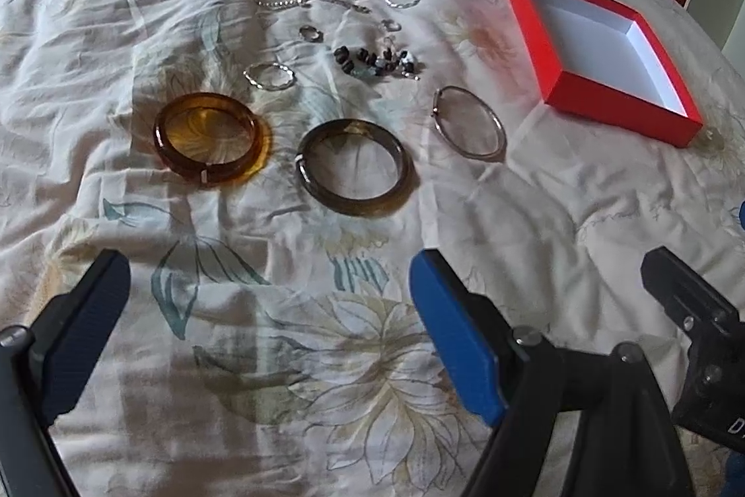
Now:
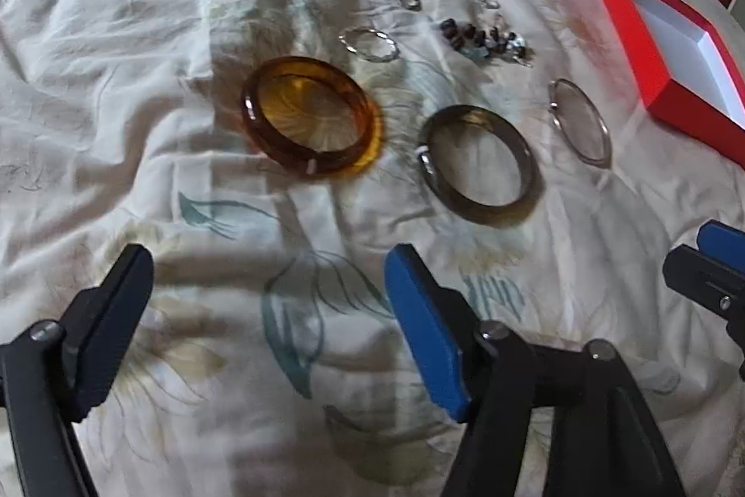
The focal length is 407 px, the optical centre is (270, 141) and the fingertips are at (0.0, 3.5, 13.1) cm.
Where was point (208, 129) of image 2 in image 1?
[126, 153]
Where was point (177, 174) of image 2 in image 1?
[103, 186]
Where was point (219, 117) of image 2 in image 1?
[135, 144]
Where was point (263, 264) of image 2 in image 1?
[155, 244]
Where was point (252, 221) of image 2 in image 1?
[152, 215]
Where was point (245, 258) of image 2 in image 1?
[142, 240]
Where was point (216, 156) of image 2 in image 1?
[130, 171]
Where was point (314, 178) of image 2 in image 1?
[208, 186]
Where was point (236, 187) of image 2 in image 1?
[144, 193]
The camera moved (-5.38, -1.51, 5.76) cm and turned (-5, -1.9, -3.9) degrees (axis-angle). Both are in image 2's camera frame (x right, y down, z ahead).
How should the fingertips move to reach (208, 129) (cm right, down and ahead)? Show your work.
Same point in image 1: (126, 153)
Lens distortion: too large to triangulate
Estimated depth ≈ 19.2 cm
Right of the camera = (x - centre x) × depth / focal length = (208 - 270) × 19.2 / 407 = -2.9 cm
Down from the camera = (y - centre y) × depth / focal length = (129 - 141) × 19.2 / 407 = -0.6 cm
Offset = (right, down, depth) - fingertips = (-2.9, -0.6, 19.2) - (0.0, 3.5, 13.1) = (-2.9, -4.1, 6.1) cm
Would the fingertips close on that exact spot? no
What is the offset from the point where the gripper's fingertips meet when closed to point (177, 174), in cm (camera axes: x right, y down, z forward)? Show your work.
Same point in image 1: (103, 186)
Lens distortion: too large to triangulate
Estimated depth ≈ 17.7 cm
Right of the camera ≈ -4.2 cm
Down from the camera ≈ 1.4 cm
Offset = (right, down, depth) - fingertips = (-4.2, 1.4, 17.7) - (0.0, 3.5, 13.1) = (-4.2, -2.1, 4.6) cm
Would the fingertips close on that exact spot? no
